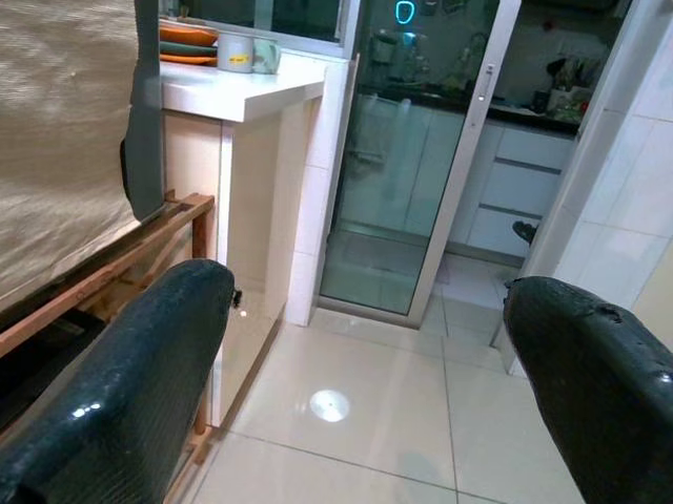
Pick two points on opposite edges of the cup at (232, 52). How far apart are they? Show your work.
Physical size ≈ 7.3 cm
Opposite edges: (218, 51), (252, 54)
Size in the image = √((252 − 218)² + (54 − 51)²) = 34 px
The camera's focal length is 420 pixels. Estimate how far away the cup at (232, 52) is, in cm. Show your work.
Distance from the camera = focal length × physical size ÷ size in the image = 420 × 7.3 ÷ 34 = 90.2 cm
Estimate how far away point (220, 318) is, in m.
0.10
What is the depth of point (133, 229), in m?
0.48
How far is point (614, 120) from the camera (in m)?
1.00
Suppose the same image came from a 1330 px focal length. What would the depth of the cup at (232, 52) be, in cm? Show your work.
Distance from the camera = focal length × physical size ÷ size in the image = 1330 × 7.3 ÷ 34 = 285.6 cm
